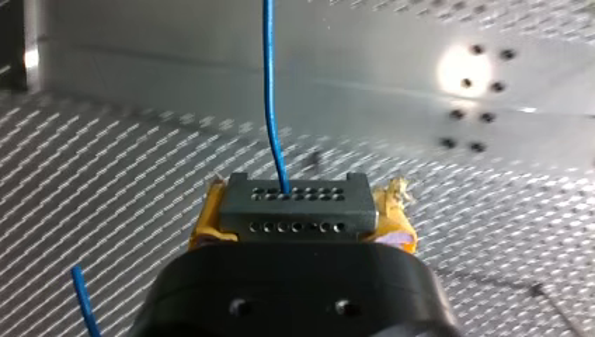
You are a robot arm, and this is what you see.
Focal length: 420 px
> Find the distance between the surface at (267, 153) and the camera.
Around 17.0 in
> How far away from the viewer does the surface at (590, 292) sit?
Around 19.2 in
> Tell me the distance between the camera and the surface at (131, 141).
Around 16.9 in
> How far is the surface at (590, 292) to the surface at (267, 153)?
Around 16.1 in
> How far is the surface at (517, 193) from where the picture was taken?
Around 17.6 in
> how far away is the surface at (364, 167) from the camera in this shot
Around 17.3 in
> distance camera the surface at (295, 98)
Around 16.3 in
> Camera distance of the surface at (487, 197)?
Around 17.7 in
